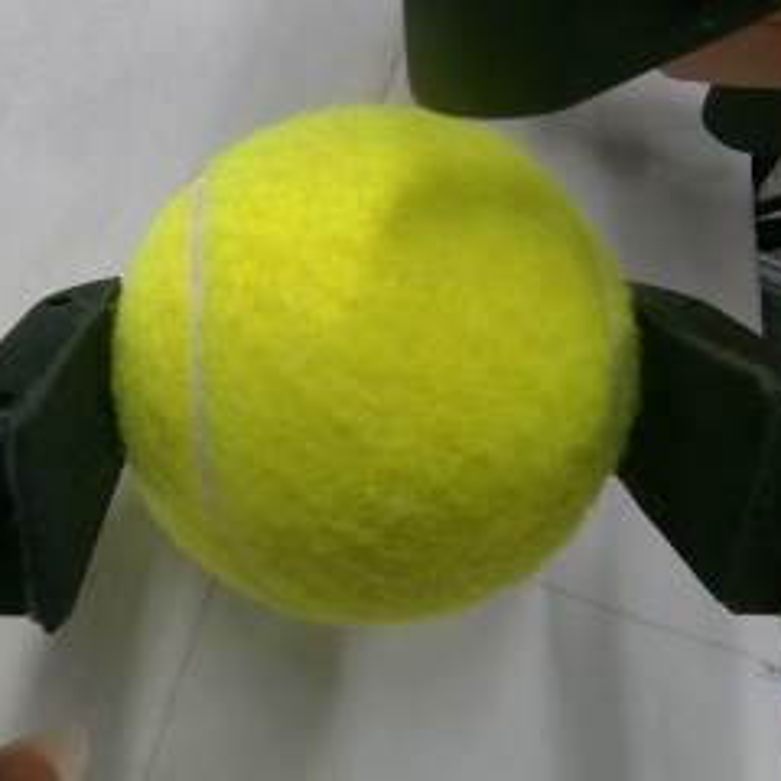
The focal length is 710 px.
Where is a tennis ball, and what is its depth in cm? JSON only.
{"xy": [372, 340], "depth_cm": 6.4}
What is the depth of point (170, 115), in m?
0.16
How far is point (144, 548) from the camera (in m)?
0.11
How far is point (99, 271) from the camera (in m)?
0.13
